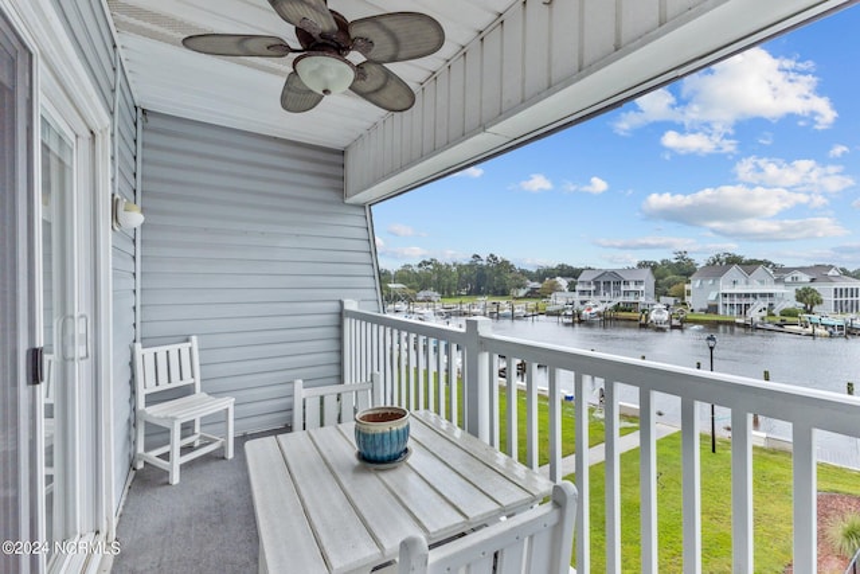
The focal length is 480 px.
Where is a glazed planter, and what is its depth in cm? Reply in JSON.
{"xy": [382, 433], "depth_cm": 159.0}
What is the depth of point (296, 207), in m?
3.843
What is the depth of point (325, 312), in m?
4.007
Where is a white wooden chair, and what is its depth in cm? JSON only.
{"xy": [175, 407], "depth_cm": 293.9}
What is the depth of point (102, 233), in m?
2.127
